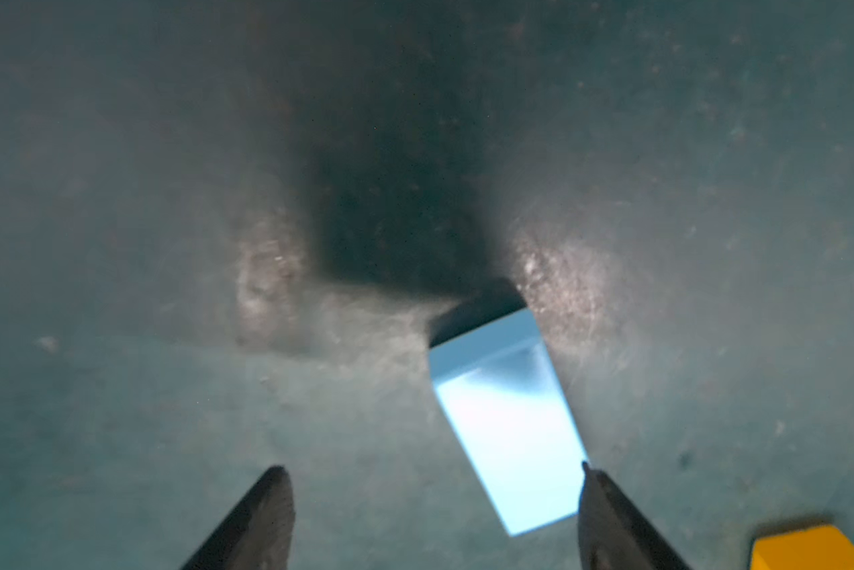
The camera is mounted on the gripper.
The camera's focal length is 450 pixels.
What's the biggest dimension of the light blue block at (495, 379), in cm?
The physical length of the light blue block at (495, 379) comes to roughly 5.4 centimeters.
Can you estimate how wide the light blue block at (495, 379) actually is, in cm?
The width across the light blue block at (495, 379) works out to 2.7 centimeters.
